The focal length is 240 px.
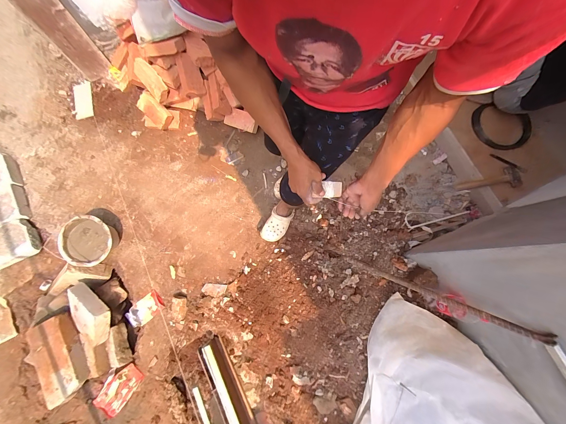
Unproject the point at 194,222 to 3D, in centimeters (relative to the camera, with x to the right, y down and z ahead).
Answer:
(-46.2, 5.4, 126.8)

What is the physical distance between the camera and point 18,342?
1.203 m

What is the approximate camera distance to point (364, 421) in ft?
2.890

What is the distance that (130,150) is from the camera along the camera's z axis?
50.42 inches

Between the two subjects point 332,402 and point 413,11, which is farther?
point 332,402

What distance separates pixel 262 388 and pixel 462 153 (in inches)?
60.92

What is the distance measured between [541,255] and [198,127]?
1.435 meters

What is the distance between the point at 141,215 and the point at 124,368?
761 mm

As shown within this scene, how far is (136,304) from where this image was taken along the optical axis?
1.263m

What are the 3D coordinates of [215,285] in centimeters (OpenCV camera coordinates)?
(-33.4, 36.1, 120.3)

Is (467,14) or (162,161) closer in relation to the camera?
(467,14)

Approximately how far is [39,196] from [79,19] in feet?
2.862

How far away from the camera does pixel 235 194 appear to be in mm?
1299

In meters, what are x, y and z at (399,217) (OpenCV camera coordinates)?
(0.600, 0.026, 1.261)

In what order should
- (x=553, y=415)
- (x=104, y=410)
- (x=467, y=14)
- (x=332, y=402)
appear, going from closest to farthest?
(x=467, y=14) → (x=553, y=415) → (x=332, y=402) → (x=104, y=410)

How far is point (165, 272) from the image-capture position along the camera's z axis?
4.234 feet

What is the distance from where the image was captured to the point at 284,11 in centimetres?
25.1

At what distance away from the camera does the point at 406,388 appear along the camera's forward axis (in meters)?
0.876

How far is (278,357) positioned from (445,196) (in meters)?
1.168

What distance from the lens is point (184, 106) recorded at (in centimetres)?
122.0

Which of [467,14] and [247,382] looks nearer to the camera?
[467,14]

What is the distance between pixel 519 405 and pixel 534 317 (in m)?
0.368

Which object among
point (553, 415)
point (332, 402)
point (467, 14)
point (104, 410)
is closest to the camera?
point (467, 14)
